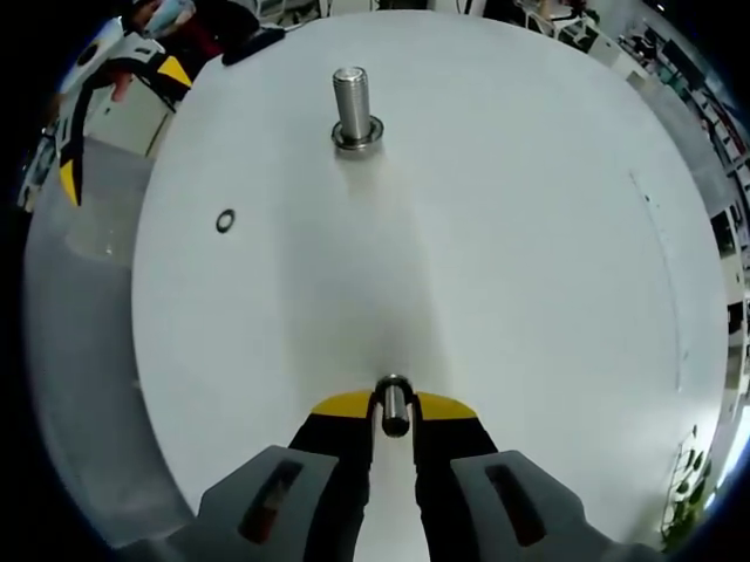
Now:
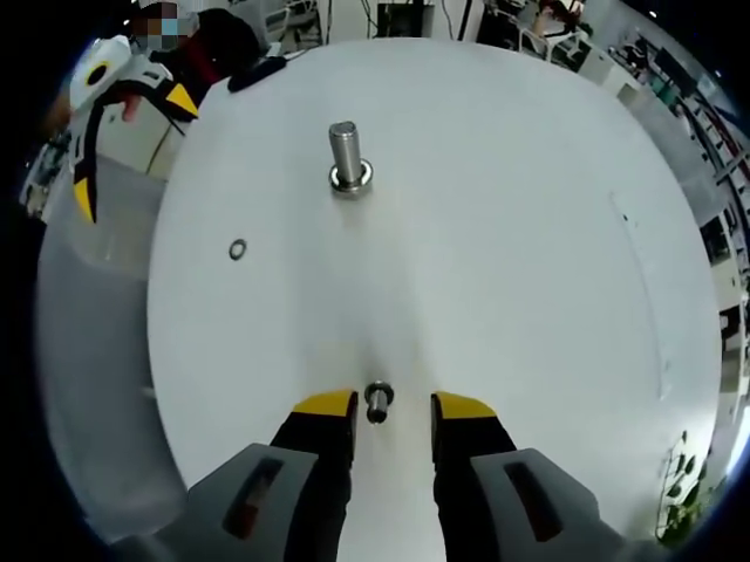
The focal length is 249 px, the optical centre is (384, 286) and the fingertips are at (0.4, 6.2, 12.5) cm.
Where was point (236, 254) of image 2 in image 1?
[224, 226]
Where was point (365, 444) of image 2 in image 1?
[381, 445]
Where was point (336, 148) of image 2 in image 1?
[342, 97]
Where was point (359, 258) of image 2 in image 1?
[367, 227]
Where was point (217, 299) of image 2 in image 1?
[204, 279]
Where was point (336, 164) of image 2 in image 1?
[341, 119]
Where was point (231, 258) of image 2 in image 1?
[218, 230]
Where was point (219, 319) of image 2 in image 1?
[206, 302]
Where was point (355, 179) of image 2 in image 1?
[363, 136]
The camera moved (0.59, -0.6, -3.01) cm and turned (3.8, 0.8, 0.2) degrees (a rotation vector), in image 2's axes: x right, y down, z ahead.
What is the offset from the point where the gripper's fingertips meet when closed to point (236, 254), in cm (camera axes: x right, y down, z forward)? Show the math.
In image 1: (224, 226)
Lens distortion: too large to triangulate
Depth by eye: about 18.8 cm
Right of the camera: about -12.8 cm
Down from the camera: about -2.8 cm
From the fingertips = (right, down, depth) - fingertips = (-12.8, -2.8, 18.8) - (0.4, 6.2, 12.5) = (-13.2, -9.0, 6.3) cm
Would the fingertips close on that exact spot? no
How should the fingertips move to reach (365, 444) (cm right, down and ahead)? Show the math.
In image 1: (381, 445)
Lens distortion: large, but it has little effect on this depth
With the camera's turn undone = (381, 445) rotated by (-3.8, -0.8, -0.2) degrees = (378, 469)
Shift in y = 469 - 444 = 25 px
Pixels from centre = 469 - 286 = 183 px
Depth = (focal length * move down - pixels from centre * move ahead) / shift = (249 * (-0.6) - 183 * (-3.01)) / 25 = (-149.4 - (-550.83)) / 25 = 401.43 / 25 = 16.1 cm
Right of the camera: about -1.4 cm
Down from the camera: about 12.0 cm
From the fingertips = (right, down, depth) - fingertips = (-1.4, 12.0, 16.1) - (0.4, 6.2, 12.5) = (-1.8, 5.8, 3.6) cm
Would the fingertips close on that exact spot? no
